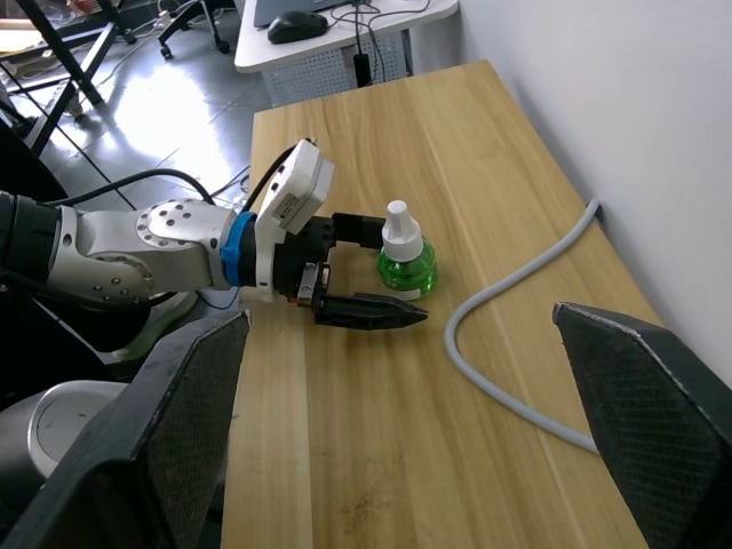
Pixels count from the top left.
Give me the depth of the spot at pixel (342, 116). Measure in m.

approx. 0.581 m

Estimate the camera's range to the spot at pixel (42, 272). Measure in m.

approx. 0.292 m

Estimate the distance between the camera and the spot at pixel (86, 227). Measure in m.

approx. 0.309 m

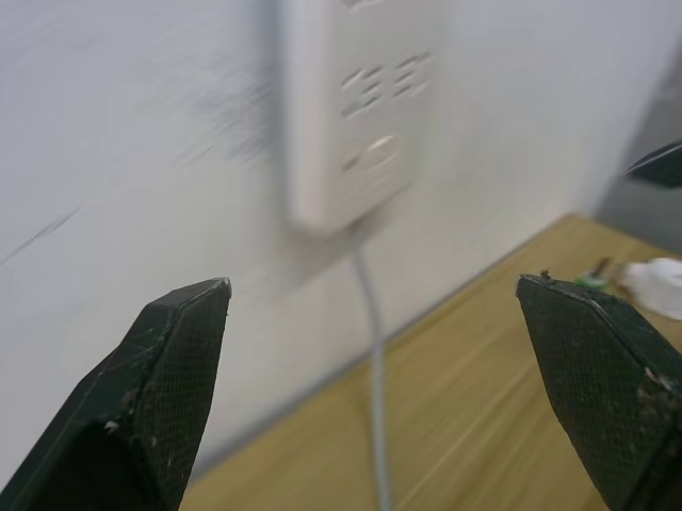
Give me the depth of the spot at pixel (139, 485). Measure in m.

approx. 0.061 m

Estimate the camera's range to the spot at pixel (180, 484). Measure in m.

approx. 0.072 m

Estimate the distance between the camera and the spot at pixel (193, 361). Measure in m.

approx. 0.077 m

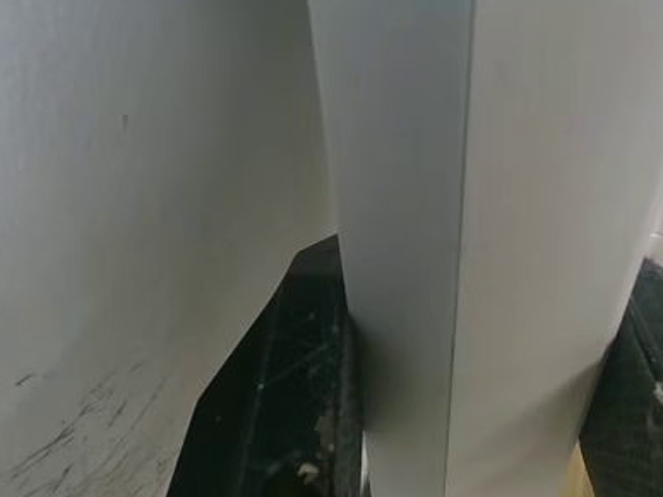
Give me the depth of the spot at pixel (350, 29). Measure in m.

approx. 0.052 m

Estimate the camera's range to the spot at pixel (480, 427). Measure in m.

approx. 0.075 m

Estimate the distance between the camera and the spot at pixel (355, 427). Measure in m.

approx. 0.074 m

